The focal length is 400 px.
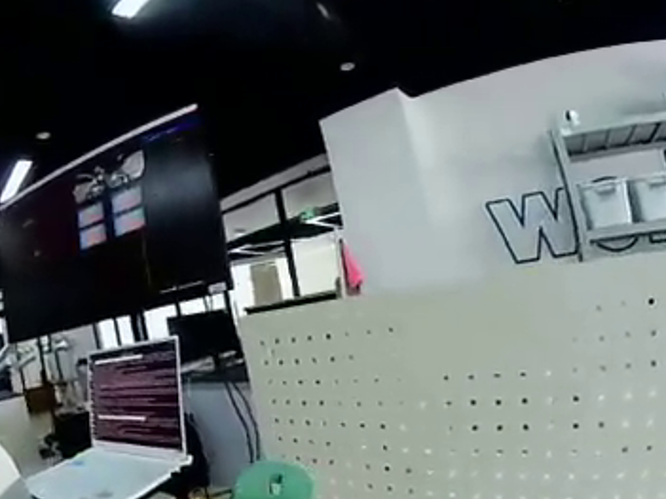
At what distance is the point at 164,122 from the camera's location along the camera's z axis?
67.5cm

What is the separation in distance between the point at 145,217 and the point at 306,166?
357.3 centimetres

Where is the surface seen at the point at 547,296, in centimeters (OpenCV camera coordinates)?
(18.7, 3.1, 31.2)

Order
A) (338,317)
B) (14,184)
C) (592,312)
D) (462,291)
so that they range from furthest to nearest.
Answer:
(14,184) > (338,317) > (462,291) > (592,312)

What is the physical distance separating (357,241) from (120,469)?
2.517 metres

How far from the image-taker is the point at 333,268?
3.952 m

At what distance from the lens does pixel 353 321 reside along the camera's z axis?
0.418 meters

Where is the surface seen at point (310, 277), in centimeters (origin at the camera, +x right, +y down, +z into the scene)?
(-23.1, 29.1, 410.9)

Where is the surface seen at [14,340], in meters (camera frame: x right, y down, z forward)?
(-0.731, 0.177, 0.697)

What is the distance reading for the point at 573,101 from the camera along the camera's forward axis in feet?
7.604

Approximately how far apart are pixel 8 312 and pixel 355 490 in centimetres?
84.8

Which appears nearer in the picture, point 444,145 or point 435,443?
point 435,443

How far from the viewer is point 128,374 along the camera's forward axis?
0.754 meters

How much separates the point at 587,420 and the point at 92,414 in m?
0.985

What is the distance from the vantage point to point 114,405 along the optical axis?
74.8 cm

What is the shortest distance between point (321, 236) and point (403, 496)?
3711mm

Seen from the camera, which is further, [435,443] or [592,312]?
[435,443]

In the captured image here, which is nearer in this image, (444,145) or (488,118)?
(488,118)

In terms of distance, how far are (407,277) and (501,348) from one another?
2488 mm

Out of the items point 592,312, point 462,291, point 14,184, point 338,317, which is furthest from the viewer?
point 14,184

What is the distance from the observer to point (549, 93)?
2414 millimetres

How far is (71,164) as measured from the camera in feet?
2.286

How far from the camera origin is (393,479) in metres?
0.385
